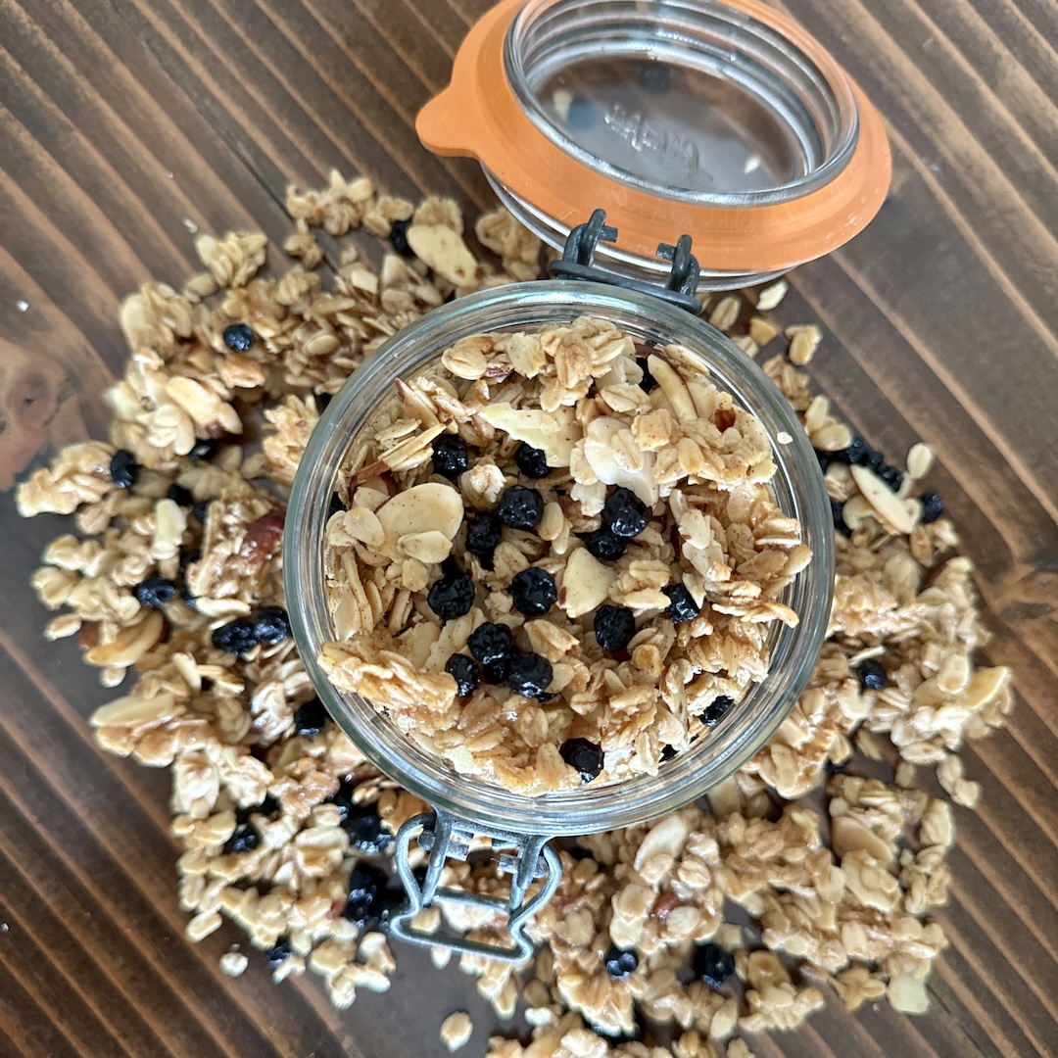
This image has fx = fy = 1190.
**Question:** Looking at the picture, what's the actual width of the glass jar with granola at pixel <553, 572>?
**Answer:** Around 0.101 meters

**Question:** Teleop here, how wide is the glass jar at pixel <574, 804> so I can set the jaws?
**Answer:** Around 0.103 meters

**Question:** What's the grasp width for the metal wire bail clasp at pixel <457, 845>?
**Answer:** Around 0.030 meters

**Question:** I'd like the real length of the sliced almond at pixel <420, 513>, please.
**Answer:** Around 0.016 meters

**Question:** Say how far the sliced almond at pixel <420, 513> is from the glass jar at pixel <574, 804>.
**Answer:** Around 0.063 meters

